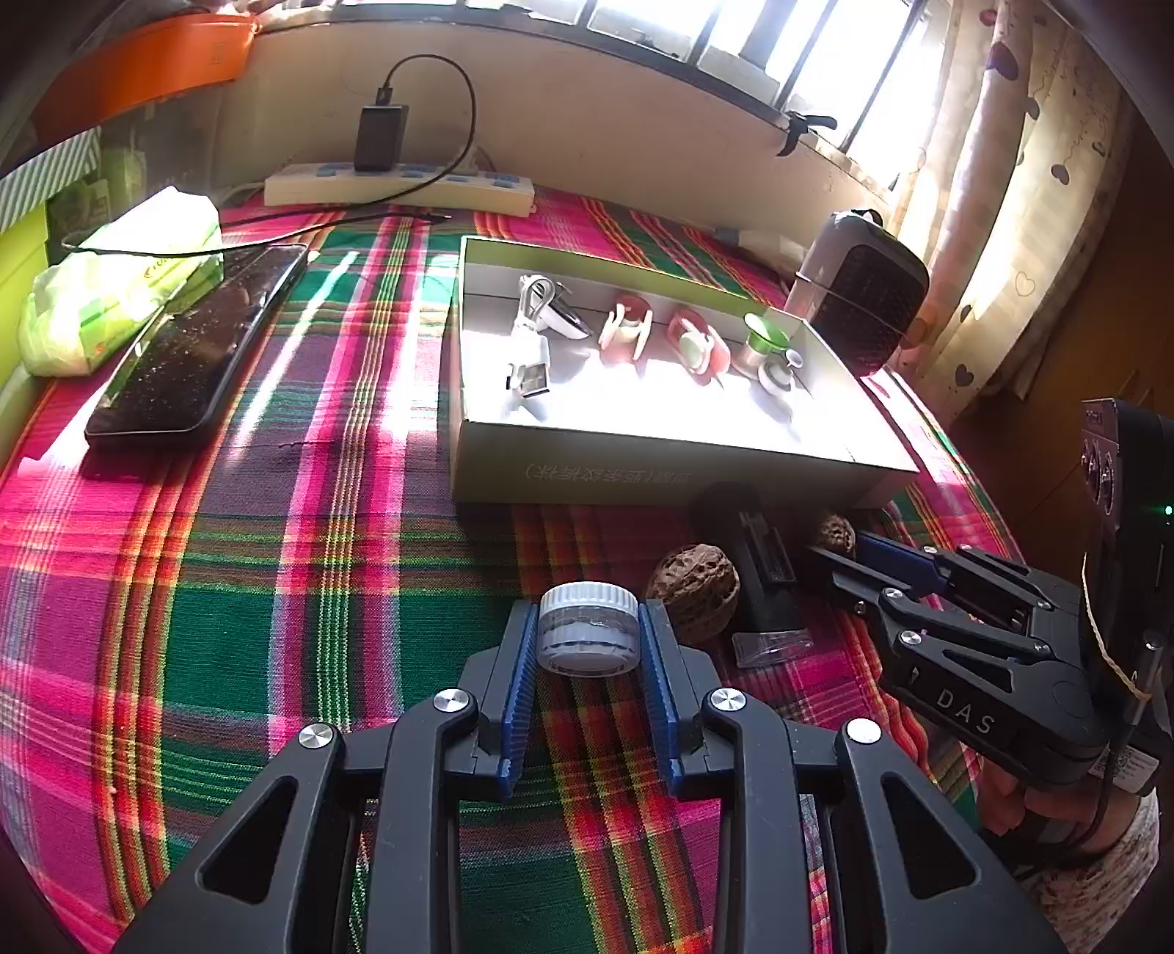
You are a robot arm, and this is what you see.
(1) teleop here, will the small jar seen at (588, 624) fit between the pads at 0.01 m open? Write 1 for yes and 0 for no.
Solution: 0
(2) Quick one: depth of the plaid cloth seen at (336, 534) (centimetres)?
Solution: 12.6 cm
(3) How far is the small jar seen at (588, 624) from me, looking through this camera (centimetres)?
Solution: 11.0 cm
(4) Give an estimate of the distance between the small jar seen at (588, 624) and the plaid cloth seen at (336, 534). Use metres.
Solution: 0.083 m
